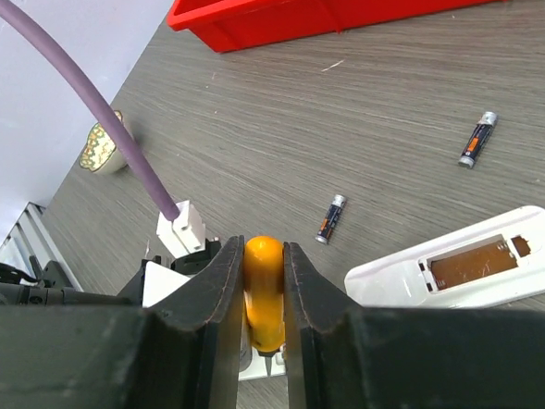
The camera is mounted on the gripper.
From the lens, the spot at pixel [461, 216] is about 24.8 centimeters away.
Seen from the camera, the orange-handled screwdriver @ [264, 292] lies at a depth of 13.3 centimeters.
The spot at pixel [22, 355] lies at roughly 3.1 centimeters from the camera.
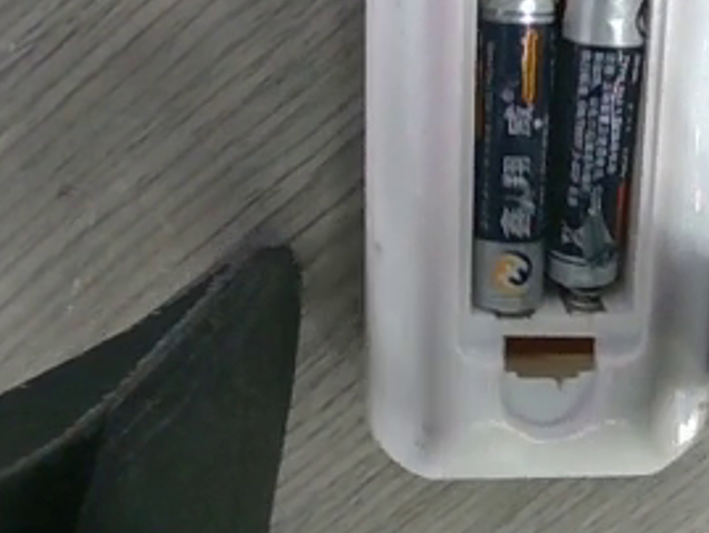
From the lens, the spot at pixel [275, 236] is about 15.5 centimeters away.
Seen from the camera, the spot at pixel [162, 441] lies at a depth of 10.0 centimeters.
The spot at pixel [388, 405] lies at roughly 14.5 centimeters from the camera.
